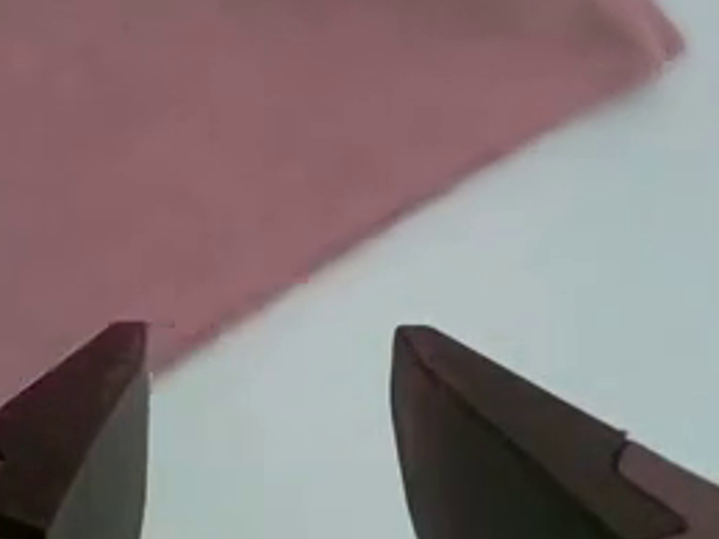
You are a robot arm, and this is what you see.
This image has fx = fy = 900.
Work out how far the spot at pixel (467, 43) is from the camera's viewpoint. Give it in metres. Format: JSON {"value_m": 0.346}
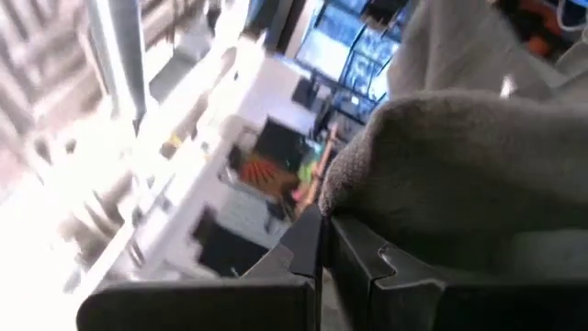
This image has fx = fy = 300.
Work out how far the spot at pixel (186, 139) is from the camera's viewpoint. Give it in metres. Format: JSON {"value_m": 3.906}
